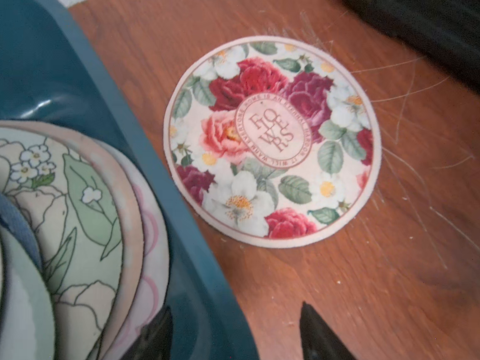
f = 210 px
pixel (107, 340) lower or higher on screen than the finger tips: lower
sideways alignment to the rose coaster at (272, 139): 2.9cm to the right
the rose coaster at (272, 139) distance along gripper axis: 11.7cm
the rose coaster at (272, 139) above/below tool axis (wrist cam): 4.4cm up
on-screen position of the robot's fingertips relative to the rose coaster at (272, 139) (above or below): below
